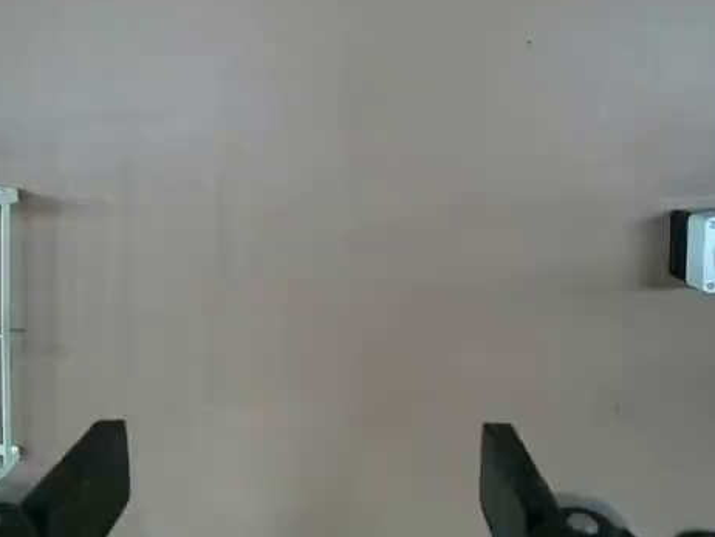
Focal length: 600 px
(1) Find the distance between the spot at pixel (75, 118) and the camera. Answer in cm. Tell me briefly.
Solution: The camera sees the spot at pixel (75, 118) at a depth of 60.6 cm.
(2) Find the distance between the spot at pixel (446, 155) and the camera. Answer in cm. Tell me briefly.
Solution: The camera sees the spot at pixel (446, 155) at a depth of 60.9 cm.
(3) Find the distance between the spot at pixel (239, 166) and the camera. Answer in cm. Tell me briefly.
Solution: The camera sees the spot at pixel (239, 166) at a depth of 61.4 cm.
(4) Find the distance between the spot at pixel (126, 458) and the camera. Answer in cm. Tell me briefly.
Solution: The camera sees the spot at pixel (126, 458) at a depth of 13.9 cm.
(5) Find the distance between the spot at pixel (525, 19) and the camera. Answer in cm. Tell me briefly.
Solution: The camera sees the spot at pixel (525, 19) at a depth of 58.0 cm.
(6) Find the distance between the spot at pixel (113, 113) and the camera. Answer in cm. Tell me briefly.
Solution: The camera sees the spot at pixel (113, 113) at a depth of 60.4 cm.
